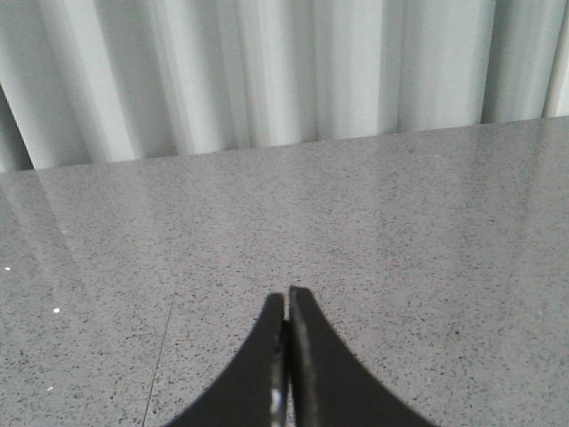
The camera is 275 millimeters above the table.
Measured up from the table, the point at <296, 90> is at 85 millimeters.
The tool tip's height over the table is 189 millimeters.
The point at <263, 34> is 169 millimeters above the table.
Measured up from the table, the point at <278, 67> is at 121 millimeters.
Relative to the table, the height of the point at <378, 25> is 167 millimeters.
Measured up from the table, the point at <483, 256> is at 0 millimeters.
